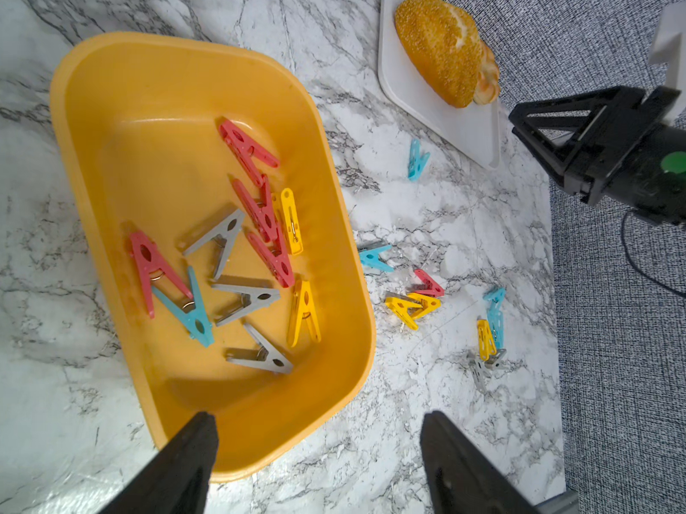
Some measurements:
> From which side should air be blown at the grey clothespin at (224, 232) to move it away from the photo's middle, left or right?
Right.
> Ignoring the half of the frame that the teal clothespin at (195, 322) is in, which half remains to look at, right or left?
Right.
